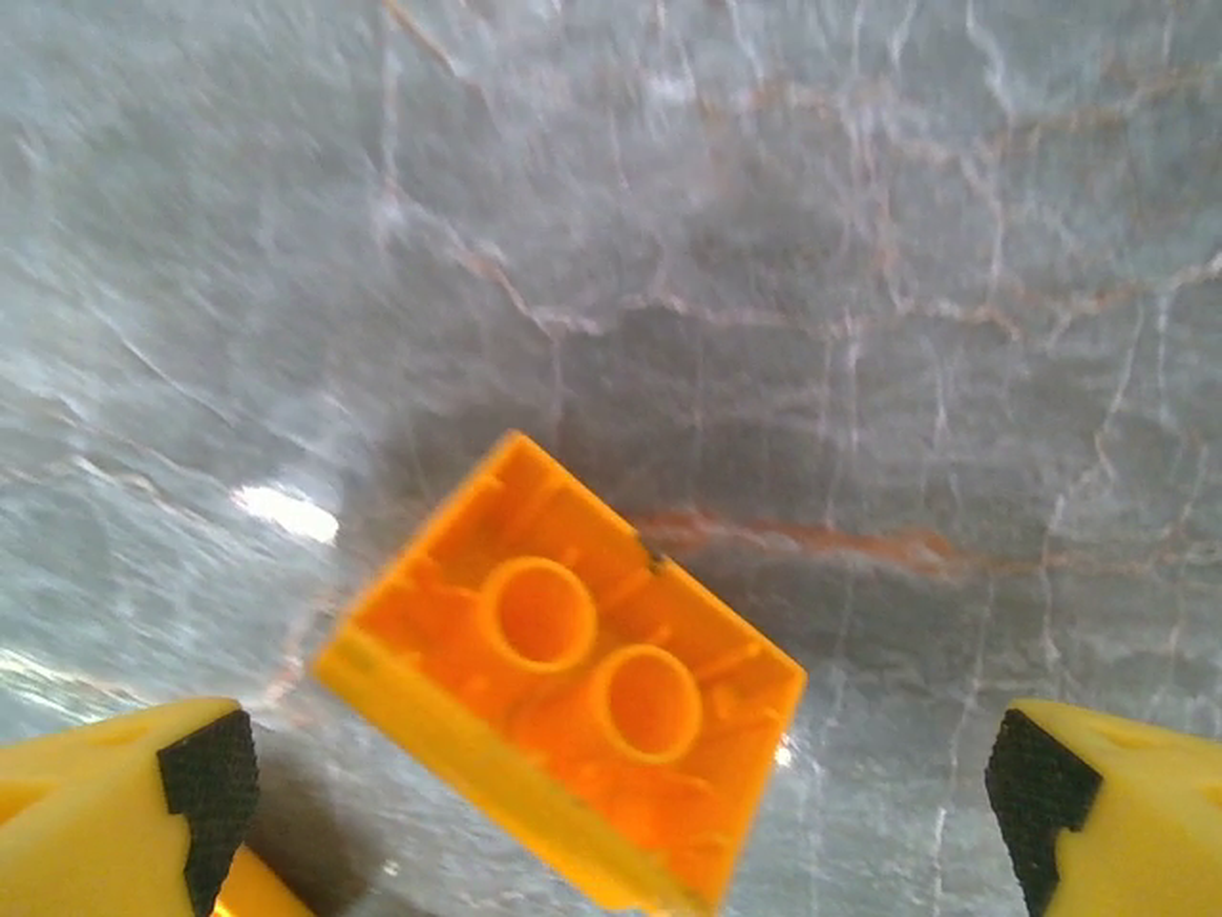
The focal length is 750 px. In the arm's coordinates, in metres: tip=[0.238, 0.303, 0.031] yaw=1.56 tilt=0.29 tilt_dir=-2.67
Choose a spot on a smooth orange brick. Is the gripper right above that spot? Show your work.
Smooth orange brick: at (531, 629)
Going straight down, the gripper lands at: (636, 671)
Gap right in the image ≈ -0.009 m
Gap up in the image ≈ 0.017 m
Image right, in the arm's axes = (cos(yaw), sin(yaw)) = (cos(1.56), sin(1.56)) = (0.011, 1.000)
Image up, in the arm's axes = (-sin(yaw), cos(yaw)) = (-1.000, 0.011)
Move = gap right × image right + gap up × image up = -0.009 × (0.011, 1.000) + 0.017 × (-1.000, 0.011) = (-0.017, -0.009) m
New position = tip + move = (0.238, 0.303) + (-0.017, -0.009) = (0.221, 0.294) m
Length of the move = √((-0.017)² + (-0.009)²) = 0.019 m
Lined up (within 0.02 m)? 0.019 < 0.02, so yes
